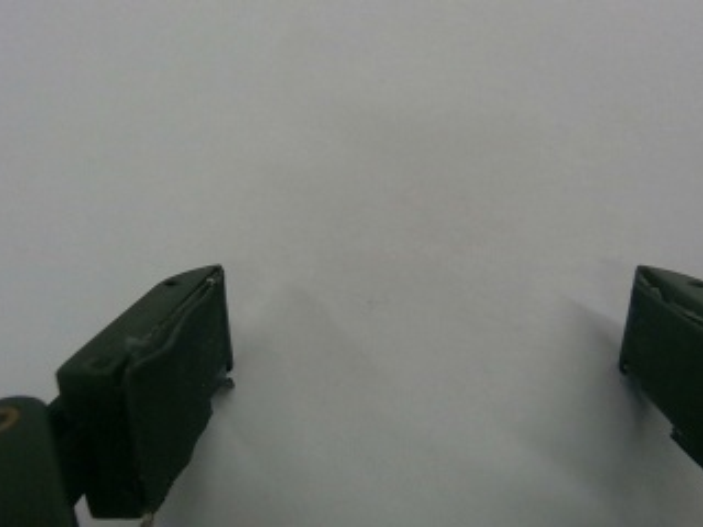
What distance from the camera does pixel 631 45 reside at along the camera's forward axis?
14.7cm

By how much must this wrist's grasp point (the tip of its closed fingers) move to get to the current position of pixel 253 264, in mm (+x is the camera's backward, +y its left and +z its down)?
(-4, 40, -6)

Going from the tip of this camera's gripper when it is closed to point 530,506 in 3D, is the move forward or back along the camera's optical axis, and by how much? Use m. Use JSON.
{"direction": "back", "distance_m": 0.024}

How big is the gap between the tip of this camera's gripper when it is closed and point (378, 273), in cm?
1.1

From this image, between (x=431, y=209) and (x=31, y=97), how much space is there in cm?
12.2

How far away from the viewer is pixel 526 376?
0.099m

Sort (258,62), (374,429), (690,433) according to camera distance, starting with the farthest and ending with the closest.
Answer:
(258,62), (374,429), (690,433)

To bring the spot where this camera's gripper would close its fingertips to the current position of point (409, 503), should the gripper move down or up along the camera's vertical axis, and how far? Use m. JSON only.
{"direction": "down", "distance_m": 0.039}

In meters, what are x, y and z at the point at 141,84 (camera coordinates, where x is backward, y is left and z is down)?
(-0.147, 0.062, -0.053)

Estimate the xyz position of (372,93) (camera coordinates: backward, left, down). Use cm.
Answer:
(-14.0, -0.6, -5.0)

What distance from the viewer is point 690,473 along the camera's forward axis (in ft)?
0.290

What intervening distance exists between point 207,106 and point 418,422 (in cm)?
10.5

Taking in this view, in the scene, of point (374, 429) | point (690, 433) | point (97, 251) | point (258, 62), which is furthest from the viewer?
point (258, 62)

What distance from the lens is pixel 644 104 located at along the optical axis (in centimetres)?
13.5

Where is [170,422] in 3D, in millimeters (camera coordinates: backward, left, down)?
(-68, 25, 22)

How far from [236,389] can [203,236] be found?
4.0 cm

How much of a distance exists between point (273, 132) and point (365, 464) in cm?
8.9

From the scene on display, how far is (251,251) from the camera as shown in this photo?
0.383 feet

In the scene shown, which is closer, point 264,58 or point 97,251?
point 97,251

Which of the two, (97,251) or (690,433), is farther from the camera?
(97,251)

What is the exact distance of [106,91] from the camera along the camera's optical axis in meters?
0.146

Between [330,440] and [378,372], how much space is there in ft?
0.055

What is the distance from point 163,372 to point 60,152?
98mm

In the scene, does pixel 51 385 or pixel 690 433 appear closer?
pixel 690 433

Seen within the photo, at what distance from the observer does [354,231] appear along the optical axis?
0.386 feet

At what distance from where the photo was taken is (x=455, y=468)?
3.61 inches

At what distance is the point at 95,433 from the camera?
6.0cm
